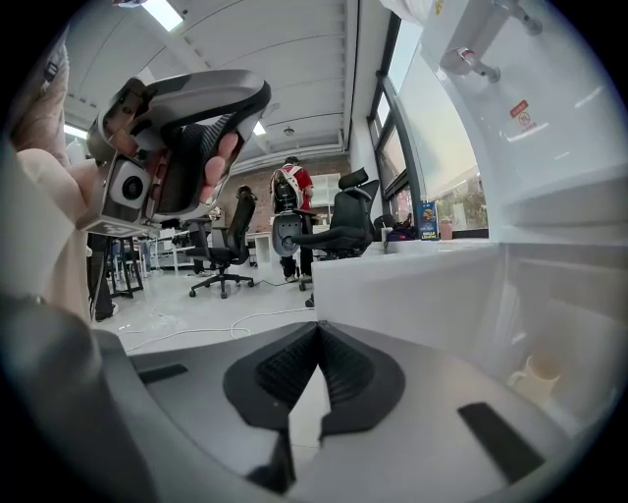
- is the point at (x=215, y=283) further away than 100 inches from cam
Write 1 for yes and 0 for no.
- 0
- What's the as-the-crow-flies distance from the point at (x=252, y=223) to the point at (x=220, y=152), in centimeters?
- 381.2 centimeters.
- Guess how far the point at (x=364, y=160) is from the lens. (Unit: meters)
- 2.126 meters.
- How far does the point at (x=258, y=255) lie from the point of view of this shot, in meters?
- 3.018 meters.
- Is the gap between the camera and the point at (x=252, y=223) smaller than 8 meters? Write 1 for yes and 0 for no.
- 1
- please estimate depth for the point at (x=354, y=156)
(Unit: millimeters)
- 2521 millimeters.
